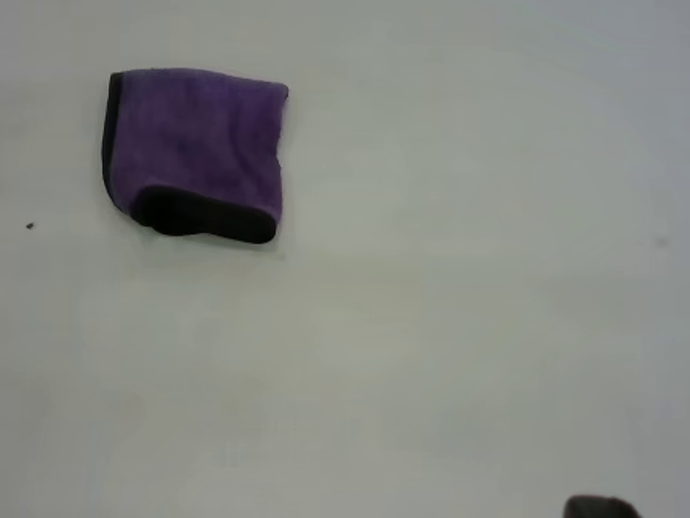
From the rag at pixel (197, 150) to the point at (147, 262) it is 0.082 m.
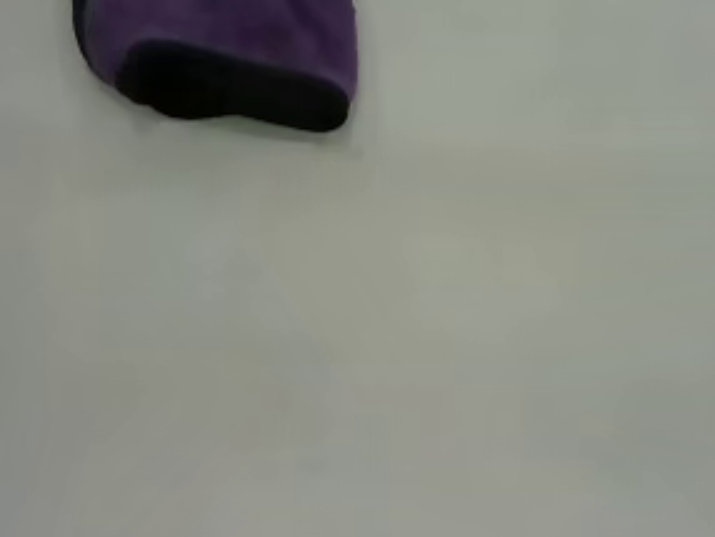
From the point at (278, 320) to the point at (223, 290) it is 0.023 m.
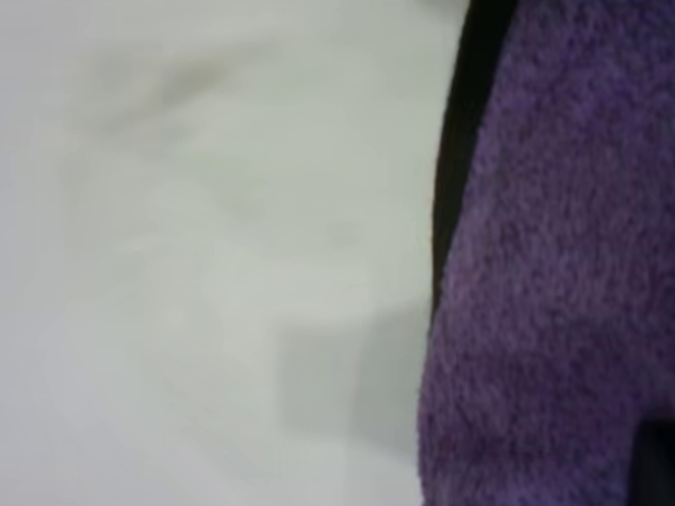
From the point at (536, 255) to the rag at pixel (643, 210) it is 0.015 m.
